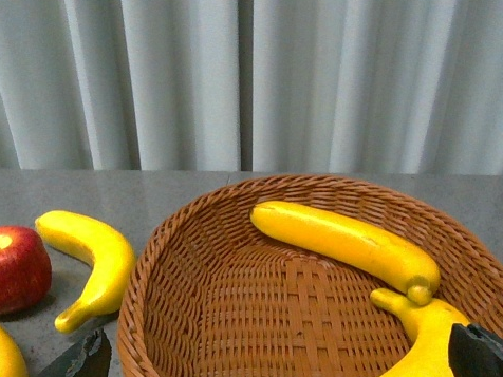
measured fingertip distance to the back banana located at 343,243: 278 mm.
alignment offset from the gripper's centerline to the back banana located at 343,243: Right 87 mm; down 113 mm.
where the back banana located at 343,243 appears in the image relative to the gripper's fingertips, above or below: Above.
